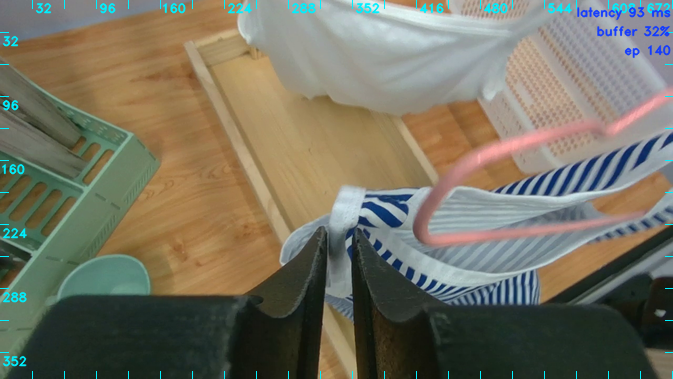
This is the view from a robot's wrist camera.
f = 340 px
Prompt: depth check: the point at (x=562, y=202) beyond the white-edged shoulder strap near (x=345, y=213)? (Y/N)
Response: Y

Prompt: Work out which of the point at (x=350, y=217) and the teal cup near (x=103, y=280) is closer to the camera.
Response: the point at (x=350, y=217)

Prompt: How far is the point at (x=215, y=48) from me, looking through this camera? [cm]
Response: 52.8 centimeters

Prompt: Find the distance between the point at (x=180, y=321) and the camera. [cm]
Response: 3.2 centimeters

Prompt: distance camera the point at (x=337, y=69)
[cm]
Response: 33.8 centimeters

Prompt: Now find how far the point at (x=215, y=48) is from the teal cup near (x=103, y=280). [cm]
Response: 36.4 centimeters

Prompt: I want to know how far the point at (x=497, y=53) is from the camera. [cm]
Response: 28.2 centimeters

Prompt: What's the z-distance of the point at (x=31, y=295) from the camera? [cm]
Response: 36.8 centimeters

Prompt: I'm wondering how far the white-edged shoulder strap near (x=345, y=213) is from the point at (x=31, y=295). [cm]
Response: 41.8 centimeters

